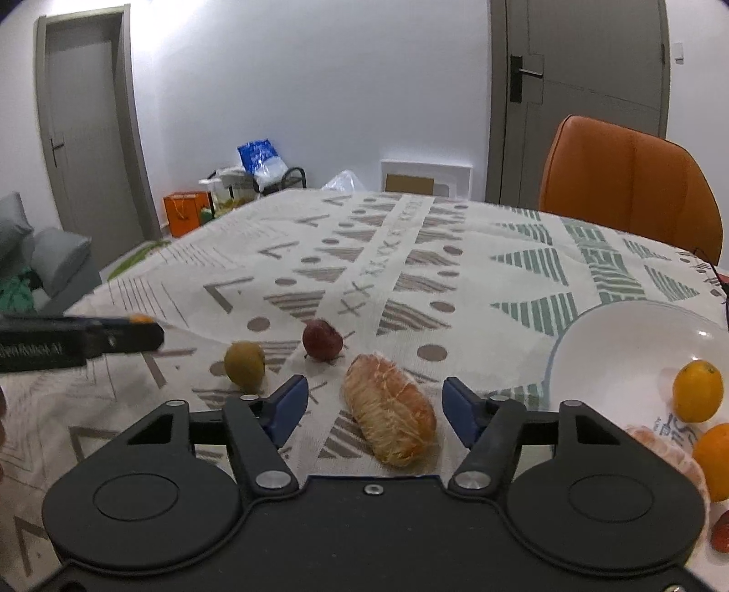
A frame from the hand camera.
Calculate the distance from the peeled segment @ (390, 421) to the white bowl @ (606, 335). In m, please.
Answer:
Approx. 0.136 meters.
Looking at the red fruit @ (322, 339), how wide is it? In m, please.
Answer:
Approx. 0.026 meters.
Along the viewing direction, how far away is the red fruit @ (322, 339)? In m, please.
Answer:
Approx. 0.198 meters.
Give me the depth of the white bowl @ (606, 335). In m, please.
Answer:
Approx. 0.167 meters.
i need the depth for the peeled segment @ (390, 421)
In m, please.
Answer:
Approx. 0.150 meters.
